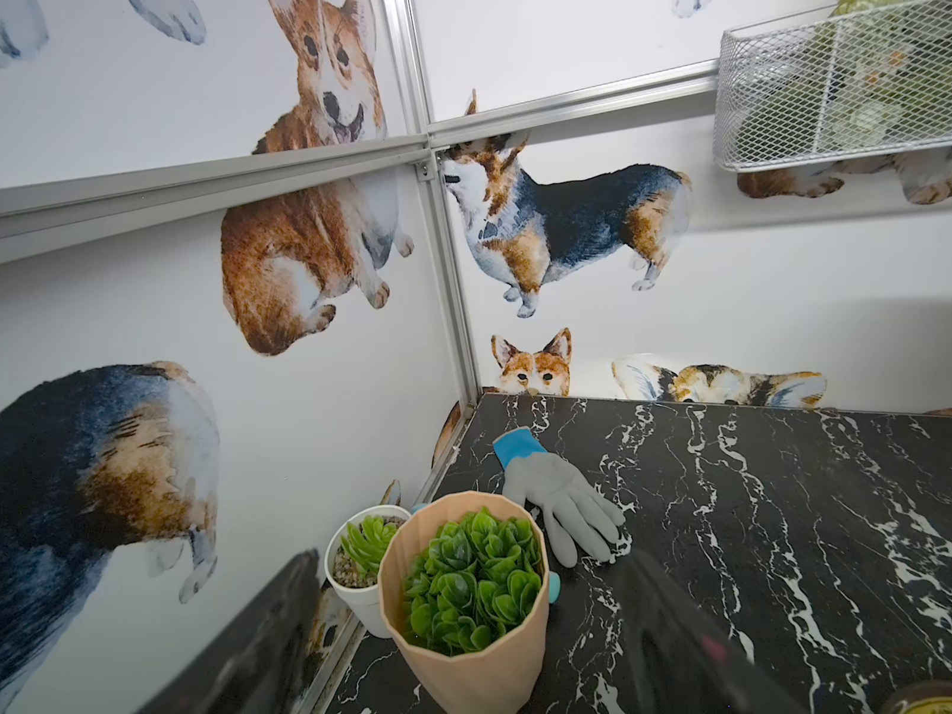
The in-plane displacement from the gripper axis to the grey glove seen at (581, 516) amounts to 12.3 centimetres right and 27.1 centimetres down.
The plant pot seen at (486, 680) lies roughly 24.3 centimetres from the fingertips.
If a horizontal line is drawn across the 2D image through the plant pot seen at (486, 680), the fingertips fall above it.
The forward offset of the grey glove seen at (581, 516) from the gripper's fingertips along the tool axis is 25.8 centimetres.
